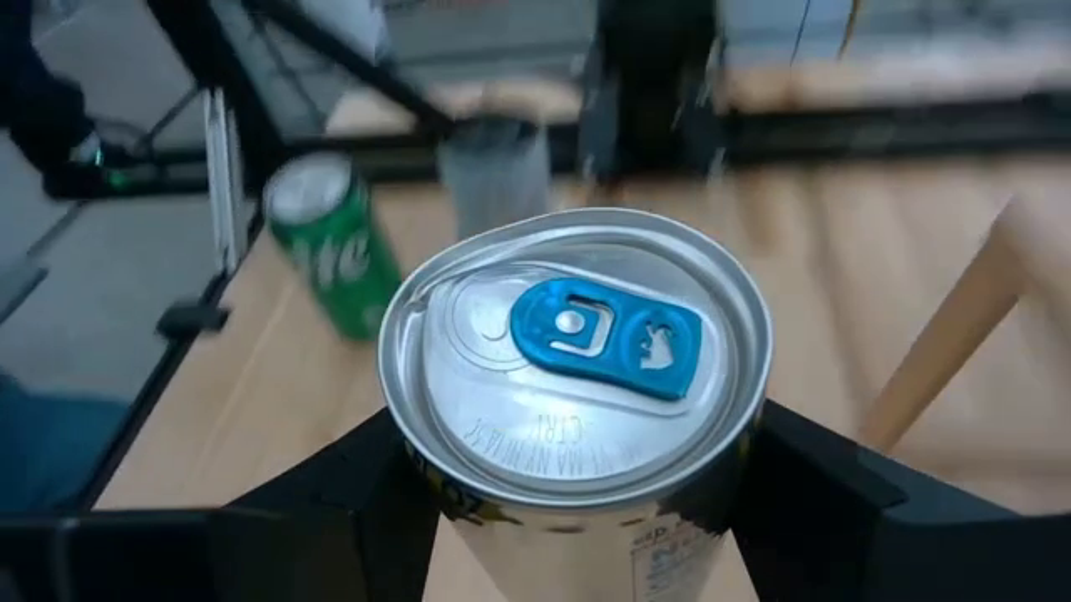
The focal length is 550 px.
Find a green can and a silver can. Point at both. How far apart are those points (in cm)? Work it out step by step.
Green can: at (318, 198), depth ≈ 31.6 cm
Silver can: at (578, 335), depth ≈ 7.3 cm
Difference across the image ≈ 14.5 cm
Depth difference = 31.6 - 7.3 = 24.3 cm
Straight-line distance = √(difference across the image² + depth difference²) = √(14.5² + 24.3²) = 28.3 cm
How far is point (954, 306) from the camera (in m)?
0.216
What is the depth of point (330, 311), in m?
0.370
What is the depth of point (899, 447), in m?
0.297
